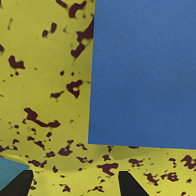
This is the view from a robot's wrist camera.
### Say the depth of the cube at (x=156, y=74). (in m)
0.048 m

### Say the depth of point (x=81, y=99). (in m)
0.105 m

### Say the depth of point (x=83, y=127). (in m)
0.116 m

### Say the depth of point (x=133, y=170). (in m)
0.137 m

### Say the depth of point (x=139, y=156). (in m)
0.130 m

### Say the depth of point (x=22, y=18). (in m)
0.083 m

